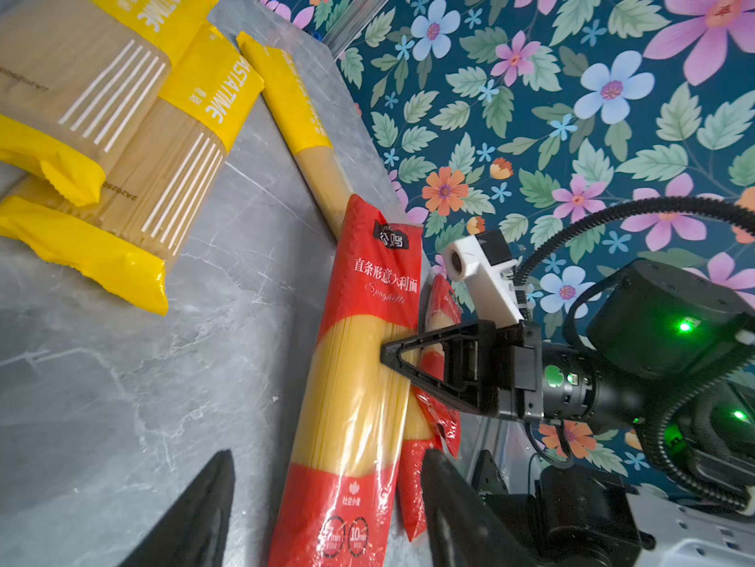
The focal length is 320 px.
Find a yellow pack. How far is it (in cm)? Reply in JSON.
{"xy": [288, 101], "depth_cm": 38.8}
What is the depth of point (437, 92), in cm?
60.0
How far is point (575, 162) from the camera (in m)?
0.517
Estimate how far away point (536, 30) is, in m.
0.503
